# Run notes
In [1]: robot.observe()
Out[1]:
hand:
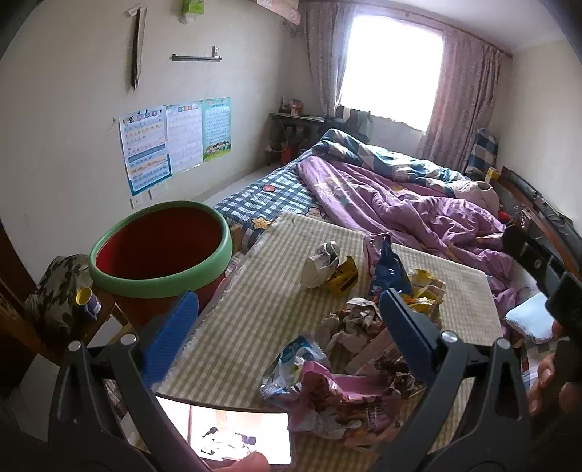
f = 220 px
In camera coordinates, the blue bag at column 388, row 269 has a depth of twenty-nine centimetres.
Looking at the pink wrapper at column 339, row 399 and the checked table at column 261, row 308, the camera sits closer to the pink wrapper.
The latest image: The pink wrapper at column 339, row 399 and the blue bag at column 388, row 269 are nineteen centimetres apart.
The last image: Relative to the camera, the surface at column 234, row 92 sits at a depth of one hundred eighty-five centimetres.
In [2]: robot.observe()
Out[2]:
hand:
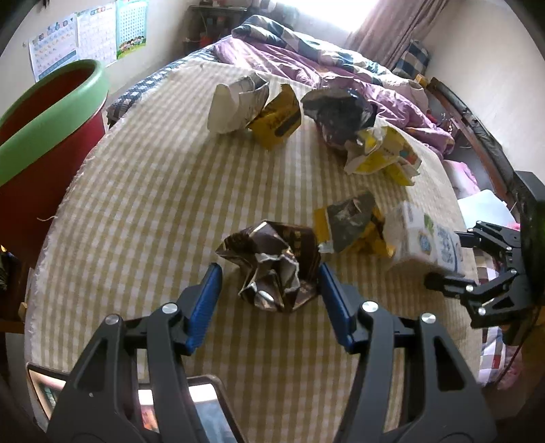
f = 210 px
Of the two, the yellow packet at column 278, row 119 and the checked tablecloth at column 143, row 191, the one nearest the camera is the checked tablecloth.
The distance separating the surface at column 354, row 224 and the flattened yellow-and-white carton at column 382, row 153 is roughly twelve centimetres.
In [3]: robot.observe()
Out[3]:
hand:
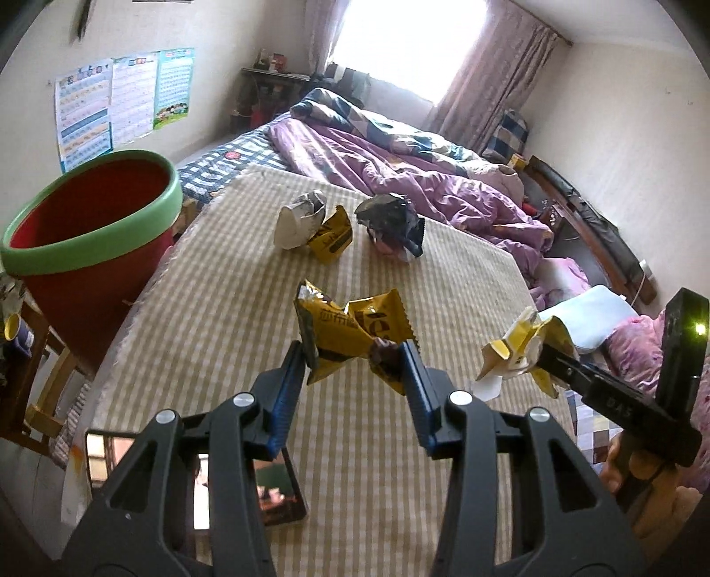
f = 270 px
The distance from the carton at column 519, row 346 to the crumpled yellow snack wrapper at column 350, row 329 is thirteen centimetres.
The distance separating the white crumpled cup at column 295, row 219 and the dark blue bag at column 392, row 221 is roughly eleven centimetres.
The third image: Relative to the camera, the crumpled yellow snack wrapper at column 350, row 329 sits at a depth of ten centimetres.
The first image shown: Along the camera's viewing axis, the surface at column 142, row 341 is six centimetres out.
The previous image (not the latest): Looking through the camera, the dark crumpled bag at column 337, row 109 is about seventeen centimetres away.
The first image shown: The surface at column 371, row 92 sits two hundred twenty-nine centimetres from the camera.
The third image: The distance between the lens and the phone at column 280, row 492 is thirteen centimetres.
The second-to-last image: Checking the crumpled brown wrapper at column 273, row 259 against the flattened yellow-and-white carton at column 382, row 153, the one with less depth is the crumpled brown wrapper.
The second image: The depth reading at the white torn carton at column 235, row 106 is sixteen centimetres.
